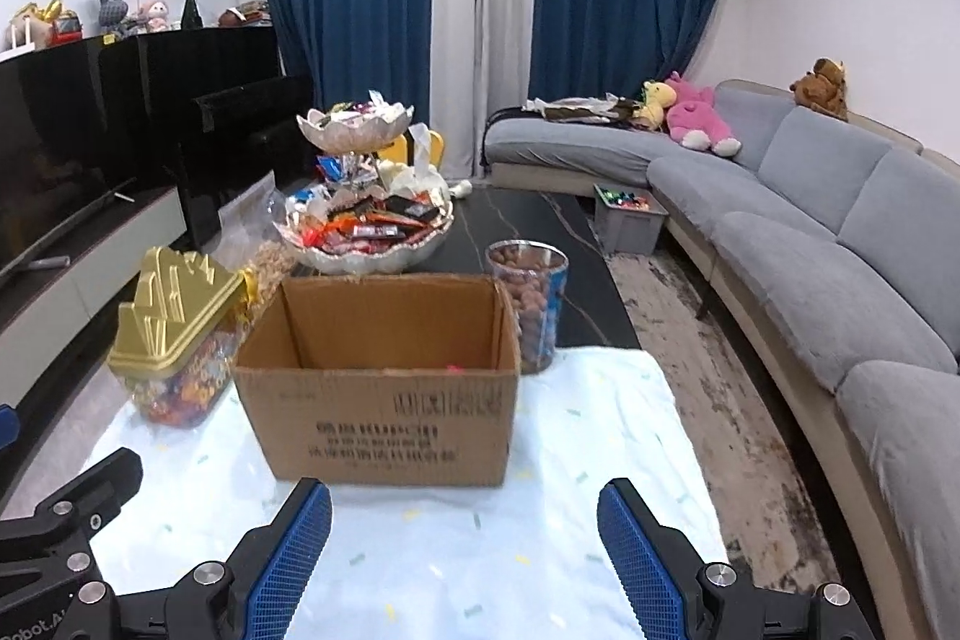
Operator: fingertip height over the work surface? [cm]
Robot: 24.9 cm
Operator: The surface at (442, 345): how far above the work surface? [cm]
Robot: 6.8 cm
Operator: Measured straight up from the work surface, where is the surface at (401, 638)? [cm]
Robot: 0.0 cm
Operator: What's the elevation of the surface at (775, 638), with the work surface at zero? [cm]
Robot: 27.8 cm
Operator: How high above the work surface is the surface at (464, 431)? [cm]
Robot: 8.8 cm
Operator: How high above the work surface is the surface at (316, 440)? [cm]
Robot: 7.2 cm
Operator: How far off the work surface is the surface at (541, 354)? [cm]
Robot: 2.9 cm
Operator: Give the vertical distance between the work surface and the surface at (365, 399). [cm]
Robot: 12.3 cm
